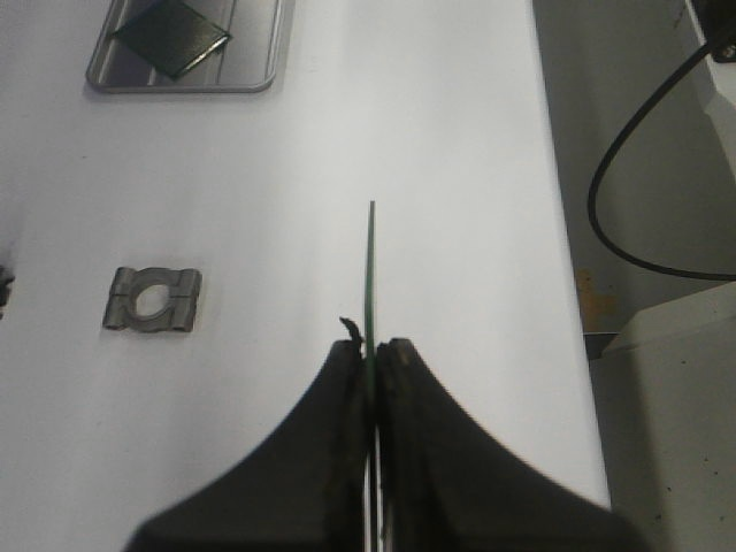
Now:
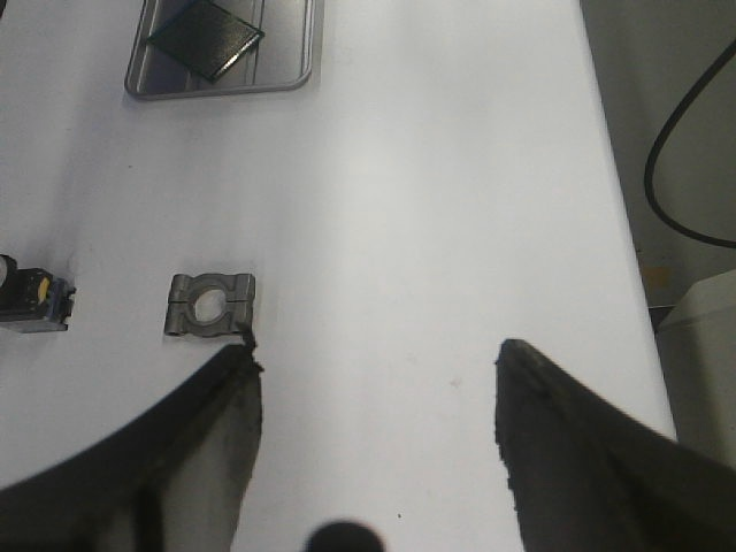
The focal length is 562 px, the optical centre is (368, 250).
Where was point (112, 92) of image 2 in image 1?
[72, 82]
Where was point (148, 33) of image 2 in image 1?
[115, 28]
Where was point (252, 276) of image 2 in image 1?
[198, 272]
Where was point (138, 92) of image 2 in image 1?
[99, 84]
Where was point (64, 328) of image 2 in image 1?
[1, 317]
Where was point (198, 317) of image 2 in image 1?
[139, 312]
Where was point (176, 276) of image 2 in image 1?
[120, 269]
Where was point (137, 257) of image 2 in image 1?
[82, 247]
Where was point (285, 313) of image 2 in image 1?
[229, 312]
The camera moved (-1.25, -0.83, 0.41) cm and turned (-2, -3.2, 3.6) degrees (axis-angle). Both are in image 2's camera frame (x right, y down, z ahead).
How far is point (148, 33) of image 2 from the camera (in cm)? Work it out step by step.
In image 1: (115, 28)
Lens distortion: small
Corrected for the turn = (115, 28) rotated by (2, 3.2, -3.6) degrees = (135, 26)
Parallax in x = 135 − 148 = -13 px
Pixels from centre = 135 − 368 = -233 px
Depth = (focal length × move right − pixels from centre × move ahead) ÷ parallax = (562 × (-1.25) − (-233) × 0.41) ÷ (-13) = (-702.5 − (-95.53)) ÷ (-13) = -606.97 ÷ (-13) = 46.7 cm
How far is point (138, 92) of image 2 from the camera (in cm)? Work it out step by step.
In image 1: (99, 84)
Lens distortion: small
Corrected for the turn = (99, 84) rotated by (2, 3.2, -3.6) degrees = (124, 83)
Parallax in x = 124 − 138 = -14 px
Pixels from centre = 124 − 368 = -244 px
Depth = (focal length × move right − pixels from centre × move ahead) ÷ parallax = (562 × (-1.25) − (-244) × 0.41) ÷ (-14) = (-702.5 − (-100.04)) ÷ (-14) = -602.46 ÷ (-14) = 43.0 cm
